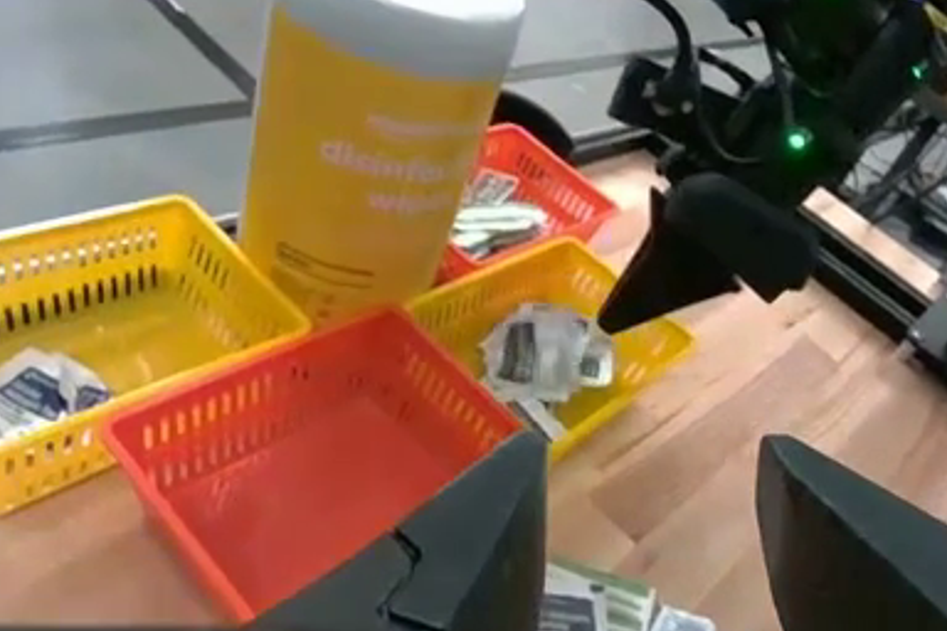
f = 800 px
If air were blown at the yellow basket near (124, 287) from the outside inward toward the photo's middle, which way would the yellow basket near (124, 287) be pushed, right or left?
a: left
b: right
Answer:
b: right
If each half of the frame held a separate inventory, which half's inventory, left or right, would be missing the yellow basket near (124, 287)?
a: right
b: left
Answer:
a: right
